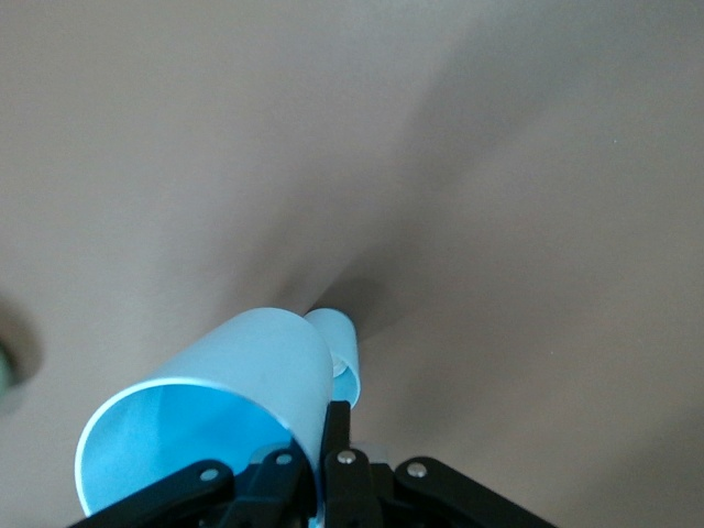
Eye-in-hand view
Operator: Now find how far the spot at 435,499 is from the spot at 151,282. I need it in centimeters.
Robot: 37.0 cm
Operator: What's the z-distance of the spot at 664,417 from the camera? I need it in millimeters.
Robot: 417 mm
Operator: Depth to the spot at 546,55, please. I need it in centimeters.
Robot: 30.6 cm
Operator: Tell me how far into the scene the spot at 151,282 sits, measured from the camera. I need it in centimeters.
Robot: 39.9 cm
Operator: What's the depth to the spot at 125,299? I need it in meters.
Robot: 0.408 m
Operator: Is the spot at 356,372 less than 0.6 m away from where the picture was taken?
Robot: yes
